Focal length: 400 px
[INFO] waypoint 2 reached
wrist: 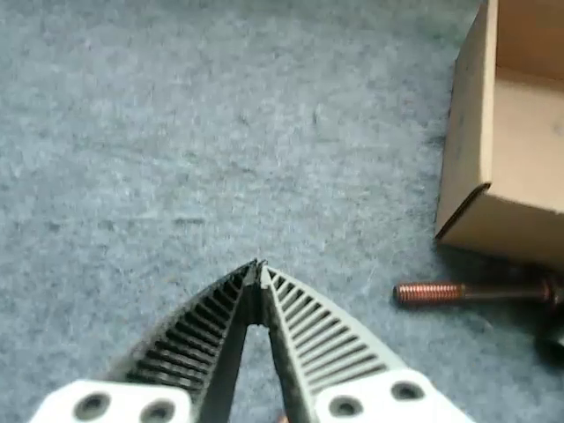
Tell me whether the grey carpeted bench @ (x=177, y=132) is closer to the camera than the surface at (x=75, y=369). no
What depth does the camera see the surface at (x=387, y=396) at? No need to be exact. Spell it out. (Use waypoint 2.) seven centimetres
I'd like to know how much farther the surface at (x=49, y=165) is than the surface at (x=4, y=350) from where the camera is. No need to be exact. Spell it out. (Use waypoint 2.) five centimetres
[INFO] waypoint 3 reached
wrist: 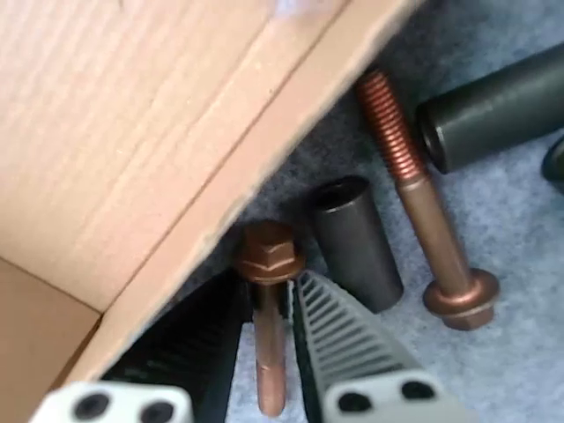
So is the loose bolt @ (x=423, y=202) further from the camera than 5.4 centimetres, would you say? yes
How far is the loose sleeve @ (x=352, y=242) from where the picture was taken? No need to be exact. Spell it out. ten centimetres
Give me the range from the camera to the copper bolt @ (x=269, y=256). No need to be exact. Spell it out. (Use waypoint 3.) ten centimetres
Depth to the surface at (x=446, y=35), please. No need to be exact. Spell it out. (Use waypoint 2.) twenty-nine centimetres
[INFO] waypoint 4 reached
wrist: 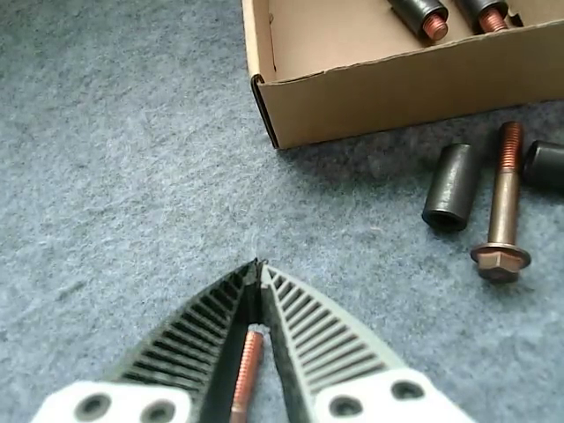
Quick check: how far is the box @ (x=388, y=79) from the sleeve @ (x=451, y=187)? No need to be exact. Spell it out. five centimetres
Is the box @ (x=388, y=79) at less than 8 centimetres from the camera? no
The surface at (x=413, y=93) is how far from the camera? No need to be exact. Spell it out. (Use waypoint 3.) ten centimetres
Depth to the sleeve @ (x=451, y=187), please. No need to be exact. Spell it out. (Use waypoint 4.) sixteen centimetres
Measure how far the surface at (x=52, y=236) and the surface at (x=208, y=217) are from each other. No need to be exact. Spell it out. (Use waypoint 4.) nine centimetres
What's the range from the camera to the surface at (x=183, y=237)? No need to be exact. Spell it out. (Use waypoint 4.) twenty centimetres
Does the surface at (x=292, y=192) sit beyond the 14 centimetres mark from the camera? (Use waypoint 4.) yes
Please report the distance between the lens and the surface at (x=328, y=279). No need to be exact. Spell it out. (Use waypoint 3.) eleven centimetres
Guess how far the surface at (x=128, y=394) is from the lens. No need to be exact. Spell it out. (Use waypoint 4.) seven centimetres
